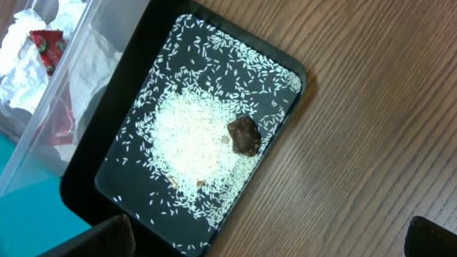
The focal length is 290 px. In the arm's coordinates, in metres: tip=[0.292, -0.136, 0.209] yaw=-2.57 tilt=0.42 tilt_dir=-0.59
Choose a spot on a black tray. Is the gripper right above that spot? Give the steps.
Black tray: pixel (105, 170)
Where the gripper would land: (303, 149)
Error right in the image ≈ -0.247 m
Error up in the image ≈ -0.035 m
Image right, in the arm's axes = (cos(yaw), sin(yaw)) = (cos(-2.57), sin(-2.57)) = (-0.841, -0.541)
Image up, in the arm's axes = (-sin(yaw), cos(yaw)) = (0.541, -0.841)
Move = error right × image right + error up × image up = -0.247 × (-0.841, -0.541) + (-0.035) × (0.541, -0.841) = (0.189, 0.163) m
Goal = tip + move = (0.292, -0.136) + (0.189, 0.163) = (0.481, 0.027) m
Length of the move = √(0.189² + 0.163²) = 0.250 m
Lined up (within 0.02 m)? 0.250 ≥ 0.02, so no
